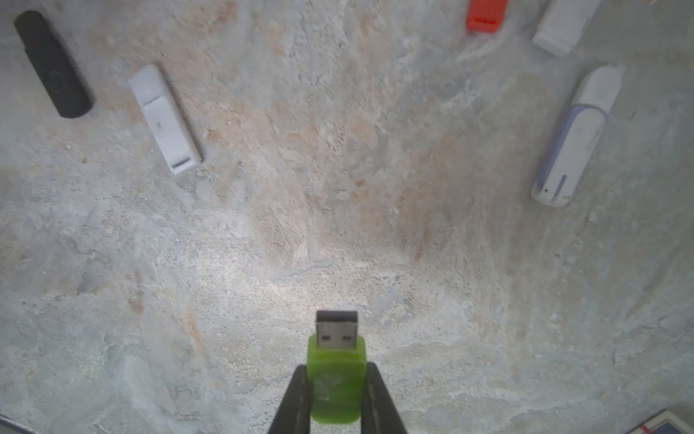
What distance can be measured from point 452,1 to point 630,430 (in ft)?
0.88

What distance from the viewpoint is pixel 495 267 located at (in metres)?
0.17

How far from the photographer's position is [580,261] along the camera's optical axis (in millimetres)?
166

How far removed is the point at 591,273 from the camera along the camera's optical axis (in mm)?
167

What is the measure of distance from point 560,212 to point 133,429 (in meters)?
0.33

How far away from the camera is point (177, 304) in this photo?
0.18 m

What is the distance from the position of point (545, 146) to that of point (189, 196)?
216 millimetres

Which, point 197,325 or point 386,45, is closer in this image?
point 386,45

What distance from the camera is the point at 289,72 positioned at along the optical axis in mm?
153

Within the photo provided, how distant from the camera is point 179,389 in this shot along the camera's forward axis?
0.612 feet

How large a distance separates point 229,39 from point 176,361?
0.20 meters

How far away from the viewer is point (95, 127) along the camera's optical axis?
0.16m

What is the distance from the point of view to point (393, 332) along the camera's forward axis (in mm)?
176

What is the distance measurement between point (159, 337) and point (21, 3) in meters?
0.21

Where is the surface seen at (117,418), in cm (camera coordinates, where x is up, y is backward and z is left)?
(-14.5, -19.1, 17.7)

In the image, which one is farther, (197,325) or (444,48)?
(197,325)

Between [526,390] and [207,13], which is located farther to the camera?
[526,390]

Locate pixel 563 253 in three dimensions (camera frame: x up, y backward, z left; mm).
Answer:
(-21, -166, -130)

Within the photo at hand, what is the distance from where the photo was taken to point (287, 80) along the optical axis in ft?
0.51

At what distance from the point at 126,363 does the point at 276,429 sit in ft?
0.64

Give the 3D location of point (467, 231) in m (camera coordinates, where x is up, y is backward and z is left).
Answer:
(-0.009, -0.165, -0.073)
